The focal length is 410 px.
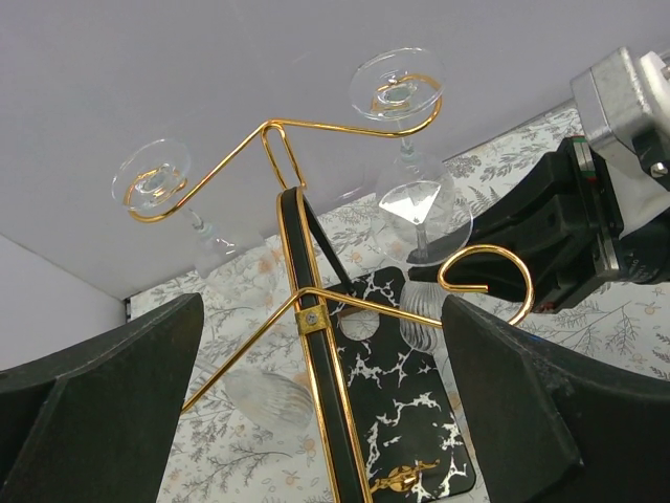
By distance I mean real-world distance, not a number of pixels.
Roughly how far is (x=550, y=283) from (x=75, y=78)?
45.0cm

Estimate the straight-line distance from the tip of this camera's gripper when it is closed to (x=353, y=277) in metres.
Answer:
0.417

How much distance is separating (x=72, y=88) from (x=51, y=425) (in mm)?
439

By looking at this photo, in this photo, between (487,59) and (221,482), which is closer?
(221,482)

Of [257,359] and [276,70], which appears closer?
[276,70]

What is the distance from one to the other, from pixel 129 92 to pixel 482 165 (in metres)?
0.465

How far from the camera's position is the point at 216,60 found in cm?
42.4

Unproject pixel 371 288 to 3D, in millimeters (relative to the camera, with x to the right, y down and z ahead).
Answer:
(57, 43, 526)

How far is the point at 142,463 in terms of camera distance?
102mm

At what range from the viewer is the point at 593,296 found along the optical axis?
46.2cm

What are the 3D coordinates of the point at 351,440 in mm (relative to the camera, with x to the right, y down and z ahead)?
(13, 97, 213)

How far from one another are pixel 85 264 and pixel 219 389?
0.880 ft

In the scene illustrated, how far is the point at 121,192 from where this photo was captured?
12.72 inches

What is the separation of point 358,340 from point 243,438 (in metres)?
0.185

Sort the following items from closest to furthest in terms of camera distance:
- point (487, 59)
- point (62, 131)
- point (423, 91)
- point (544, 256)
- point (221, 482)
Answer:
point (544, 256)
point (423, 91)
point (62, 131)
point (221, 482)
point (487, 59)

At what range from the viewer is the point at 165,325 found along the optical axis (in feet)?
0.378

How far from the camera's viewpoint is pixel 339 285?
1.771ft

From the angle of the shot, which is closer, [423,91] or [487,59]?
[423,91]

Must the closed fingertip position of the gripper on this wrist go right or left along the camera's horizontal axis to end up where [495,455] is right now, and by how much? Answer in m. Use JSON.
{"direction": "right", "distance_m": 0.045}

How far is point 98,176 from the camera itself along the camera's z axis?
487 millimetres

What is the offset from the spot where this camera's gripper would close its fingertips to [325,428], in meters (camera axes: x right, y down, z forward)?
(0.000, 0.074, 0.069)

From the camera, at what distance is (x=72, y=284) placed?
1.940 ft

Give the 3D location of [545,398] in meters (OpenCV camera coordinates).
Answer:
(0.043, 0.028, 0.081)

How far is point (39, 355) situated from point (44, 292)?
87 millimetres

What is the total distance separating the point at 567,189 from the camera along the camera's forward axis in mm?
215

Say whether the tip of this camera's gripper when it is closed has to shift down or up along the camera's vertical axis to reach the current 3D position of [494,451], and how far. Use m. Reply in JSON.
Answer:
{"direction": "down", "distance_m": 0.032}

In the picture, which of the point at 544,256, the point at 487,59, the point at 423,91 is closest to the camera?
the point at 544,256
